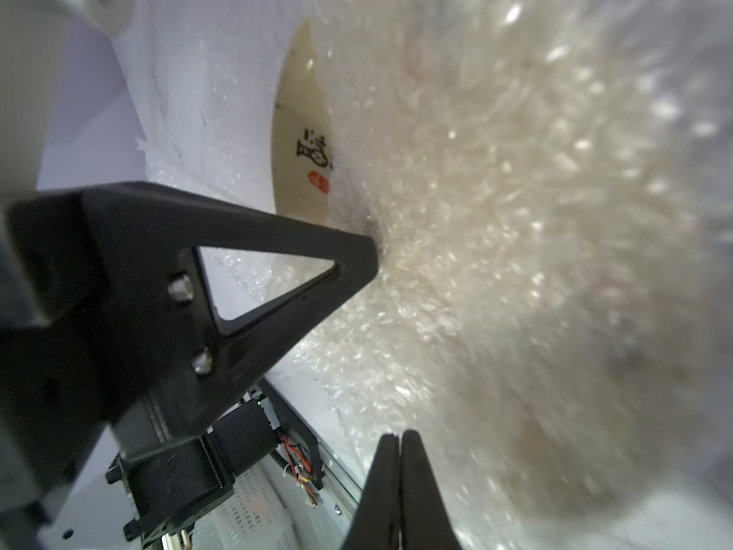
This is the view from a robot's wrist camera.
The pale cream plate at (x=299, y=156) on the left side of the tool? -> Yes
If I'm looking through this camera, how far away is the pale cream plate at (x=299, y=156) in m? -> 0.133 metres
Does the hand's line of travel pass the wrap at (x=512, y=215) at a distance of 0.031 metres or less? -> No
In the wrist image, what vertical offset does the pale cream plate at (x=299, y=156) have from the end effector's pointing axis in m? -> Up 0.069 metres
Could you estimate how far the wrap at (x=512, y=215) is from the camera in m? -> 0.079 metres
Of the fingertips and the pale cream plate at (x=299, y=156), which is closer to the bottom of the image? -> The fingertips
